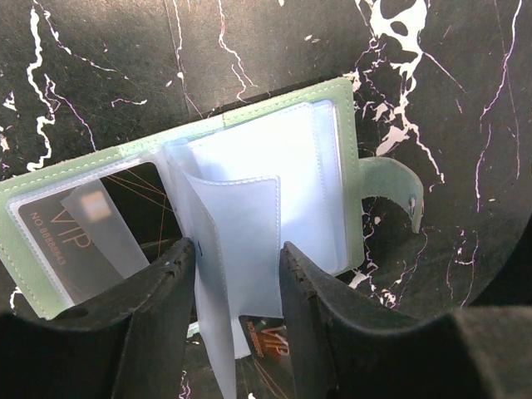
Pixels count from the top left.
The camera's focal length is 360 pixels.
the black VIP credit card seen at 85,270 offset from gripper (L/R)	left by 0.068 meters
